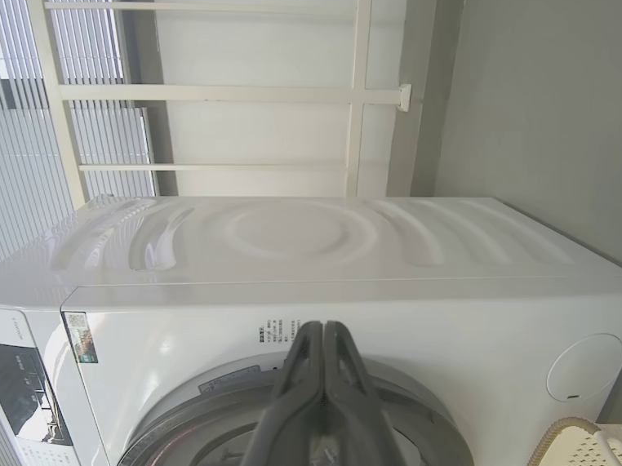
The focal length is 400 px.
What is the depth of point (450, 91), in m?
0.956
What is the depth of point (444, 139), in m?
1.002
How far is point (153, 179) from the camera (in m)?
1.159
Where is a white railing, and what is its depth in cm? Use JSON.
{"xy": [358, 95], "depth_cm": 105.0}
